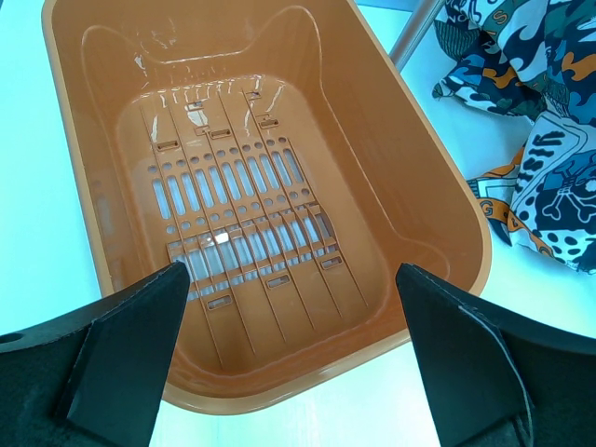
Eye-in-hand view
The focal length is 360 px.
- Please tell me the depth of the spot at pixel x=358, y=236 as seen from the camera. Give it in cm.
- ~41.7 cm
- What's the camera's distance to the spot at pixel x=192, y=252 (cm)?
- ~37.6 cm
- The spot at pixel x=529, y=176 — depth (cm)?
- ~47.2 cm
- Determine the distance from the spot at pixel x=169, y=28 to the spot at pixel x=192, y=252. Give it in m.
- ~0.238 m
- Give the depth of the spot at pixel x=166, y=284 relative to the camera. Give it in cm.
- ~12.3 cm
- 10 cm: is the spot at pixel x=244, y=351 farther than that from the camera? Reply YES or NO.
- YES
